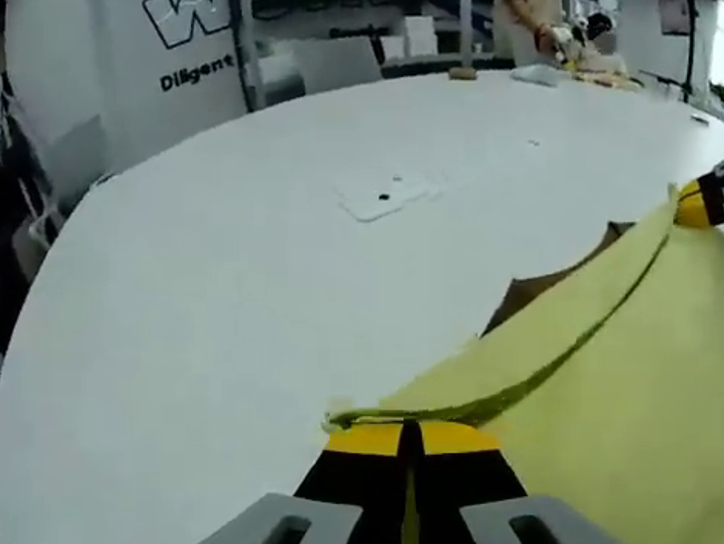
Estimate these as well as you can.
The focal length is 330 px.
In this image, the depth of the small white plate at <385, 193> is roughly 11 inches.
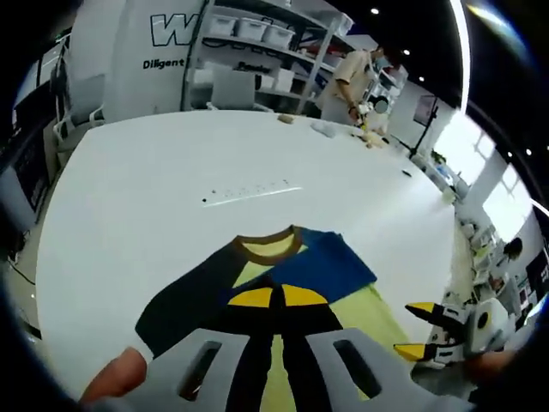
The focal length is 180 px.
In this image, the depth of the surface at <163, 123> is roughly 22 inches.
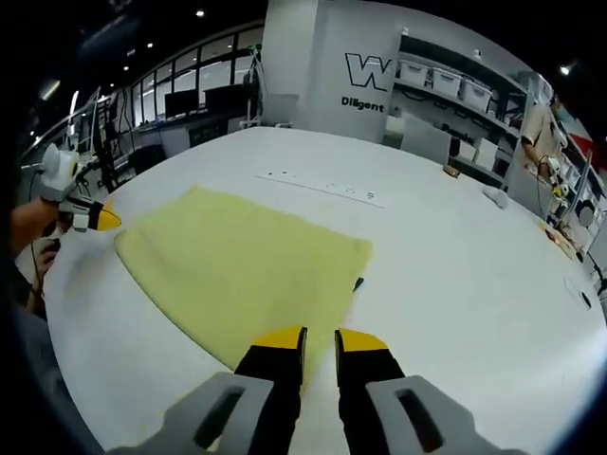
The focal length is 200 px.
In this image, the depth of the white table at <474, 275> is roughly 10 inches.
